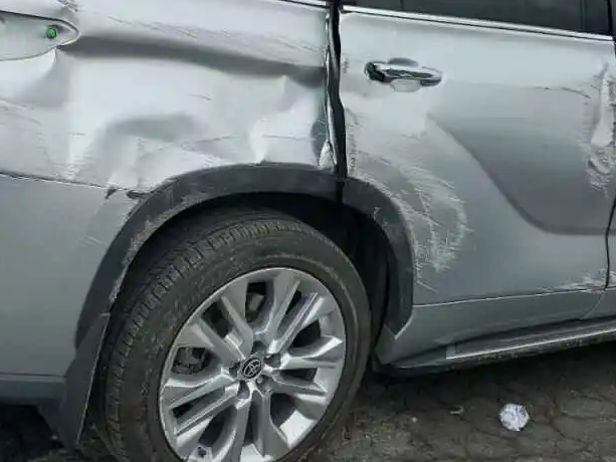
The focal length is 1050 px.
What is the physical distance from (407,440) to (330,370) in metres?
0.55

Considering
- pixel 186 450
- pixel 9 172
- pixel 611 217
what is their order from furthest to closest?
pixel 611 217, pixel 186 450, pixel 9 172

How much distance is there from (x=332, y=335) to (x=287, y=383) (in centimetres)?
18

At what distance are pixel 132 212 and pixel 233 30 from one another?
0.53 metres

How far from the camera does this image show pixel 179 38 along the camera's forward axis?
8.23ft

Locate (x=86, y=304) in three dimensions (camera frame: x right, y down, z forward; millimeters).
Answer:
(-524, 174, 2502)

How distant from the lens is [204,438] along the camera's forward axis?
2.87 metres

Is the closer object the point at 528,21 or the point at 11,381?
the point at 11,381

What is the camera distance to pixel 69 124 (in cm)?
237

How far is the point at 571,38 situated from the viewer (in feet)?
10.7

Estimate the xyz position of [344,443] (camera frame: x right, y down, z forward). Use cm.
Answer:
(11, 66, 331)

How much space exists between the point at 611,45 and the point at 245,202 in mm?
1382

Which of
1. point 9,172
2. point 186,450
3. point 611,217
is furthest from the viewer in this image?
point 611,217

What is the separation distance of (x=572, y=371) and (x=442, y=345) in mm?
951

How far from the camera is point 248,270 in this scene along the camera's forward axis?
8.78ft

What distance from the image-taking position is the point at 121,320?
102 inches

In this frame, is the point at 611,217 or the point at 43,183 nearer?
the point at 43,183

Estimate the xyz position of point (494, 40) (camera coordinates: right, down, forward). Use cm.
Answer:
(55, -56, 305)

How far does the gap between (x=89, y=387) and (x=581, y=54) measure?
180 centimetres

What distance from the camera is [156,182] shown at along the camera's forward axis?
2.49m

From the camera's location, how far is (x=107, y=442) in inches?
107

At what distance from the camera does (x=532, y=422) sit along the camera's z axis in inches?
139

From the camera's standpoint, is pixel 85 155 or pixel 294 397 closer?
pixel 85 155
